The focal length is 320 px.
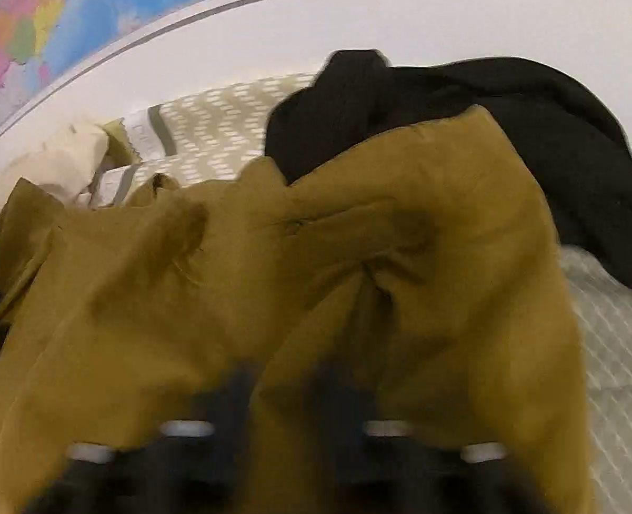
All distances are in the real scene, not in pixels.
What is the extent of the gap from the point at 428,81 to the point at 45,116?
0.464 m

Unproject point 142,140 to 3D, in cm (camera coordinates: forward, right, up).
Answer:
(32.3, -19.6, 14.1)

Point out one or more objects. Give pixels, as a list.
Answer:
- colourful wall map (20,17)
- black garment (519,132)

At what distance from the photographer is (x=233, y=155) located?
332 mm

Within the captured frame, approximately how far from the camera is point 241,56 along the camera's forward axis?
25.6 cm

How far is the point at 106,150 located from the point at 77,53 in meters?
0.143

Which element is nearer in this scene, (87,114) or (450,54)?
(450,54)

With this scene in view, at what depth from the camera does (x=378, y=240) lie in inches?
5.10

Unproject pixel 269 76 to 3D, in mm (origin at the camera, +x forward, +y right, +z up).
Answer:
(270, -39, 170)

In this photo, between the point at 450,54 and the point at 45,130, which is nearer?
the point at 450,54

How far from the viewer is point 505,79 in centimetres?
18.8

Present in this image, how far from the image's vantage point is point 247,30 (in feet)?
0.778

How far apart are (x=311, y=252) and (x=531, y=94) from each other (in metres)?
0.212

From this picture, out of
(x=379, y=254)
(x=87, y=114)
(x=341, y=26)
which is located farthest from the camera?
(x=87, y=114)

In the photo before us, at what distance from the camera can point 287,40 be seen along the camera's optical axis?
0.798 ft

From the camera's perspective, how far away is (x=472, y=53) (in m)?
0.224

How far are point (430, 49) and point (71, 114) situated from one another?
1.372ft

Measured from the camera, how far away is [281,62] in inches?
10.20
